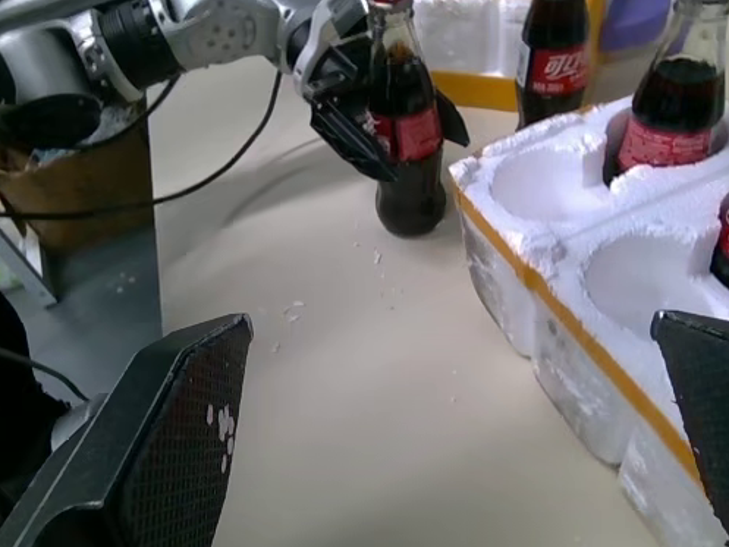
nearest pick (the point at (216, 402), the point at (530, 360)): The point at (216, 402).
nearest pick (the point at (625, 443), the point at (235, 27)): The point at (625, 443).
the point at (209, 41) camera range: 42.4 cm.
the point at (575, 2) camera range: 39.6 cm.
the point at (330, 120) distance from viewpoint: 39.7 cm.
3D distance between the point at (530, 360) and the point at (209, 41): 31.7 cm.
